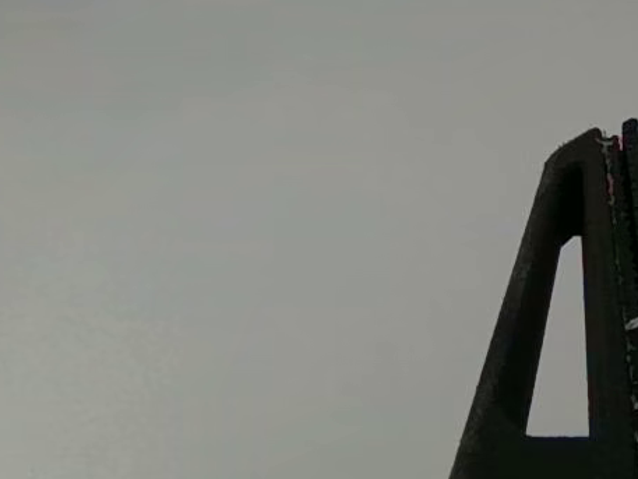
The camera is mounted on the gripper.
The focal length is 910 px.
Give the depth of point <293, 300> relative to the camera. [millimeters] 323 millimeters.
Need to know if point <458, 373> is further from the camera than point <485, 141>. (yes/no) No.
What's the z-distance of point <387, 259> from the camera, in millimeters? 329 millimeters.
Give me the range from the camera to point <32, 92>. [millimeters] 435 millimeters.
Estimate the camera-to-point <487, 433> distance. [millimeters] 81 millimeters.
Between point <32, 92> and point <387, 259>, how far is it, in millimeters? 193 millimeters.
